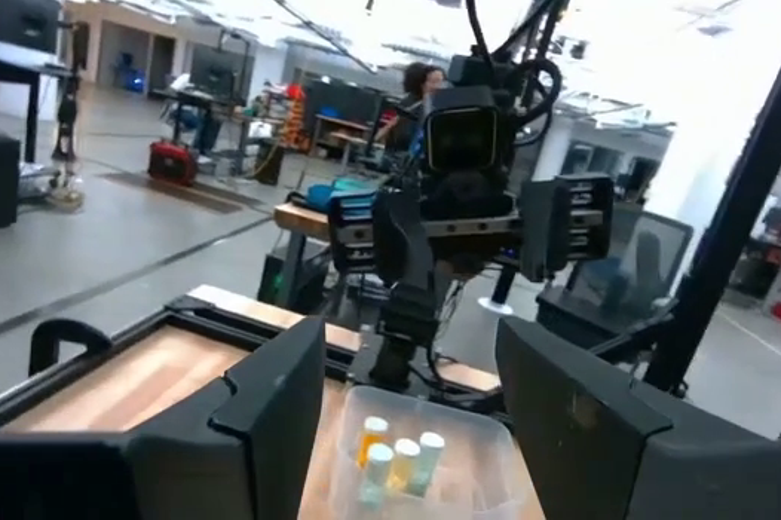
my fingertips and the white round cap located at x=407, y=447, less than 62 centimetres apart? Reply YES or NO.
YES
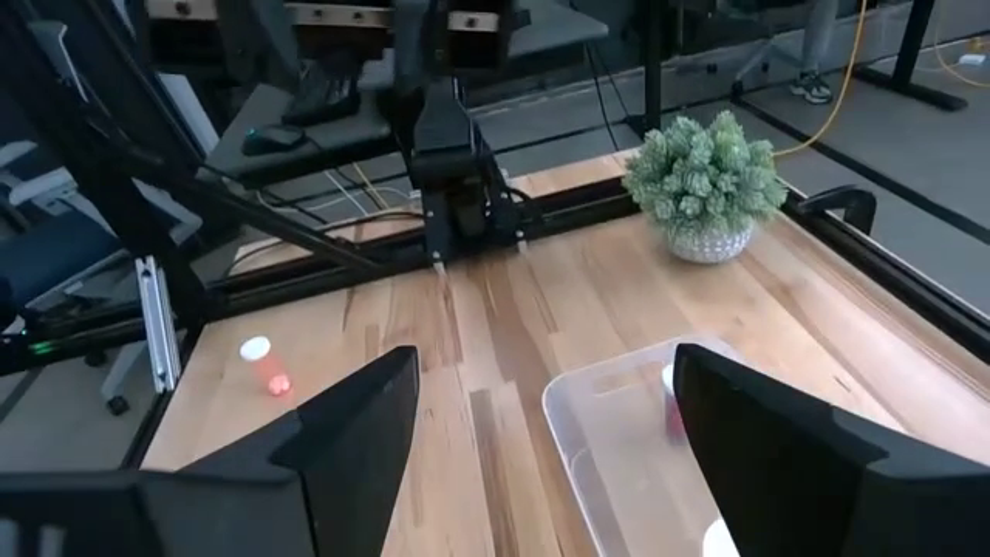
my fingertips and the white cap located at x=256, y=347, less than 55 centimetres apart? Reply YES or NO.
YES
